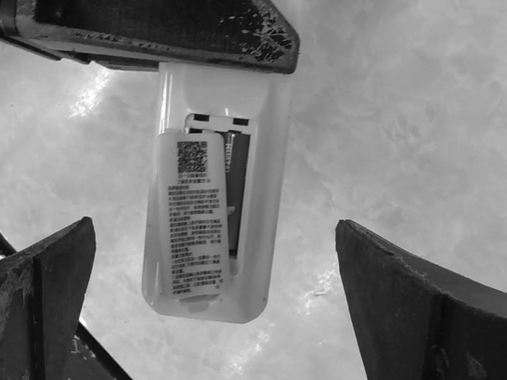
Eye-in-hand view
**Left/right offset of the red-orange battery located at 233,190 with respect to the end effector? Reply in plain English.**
Approximately 7 millimetres to the right.

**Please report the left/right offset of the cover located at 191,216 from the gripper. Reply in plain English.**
Probably 8 millimetres to the left.

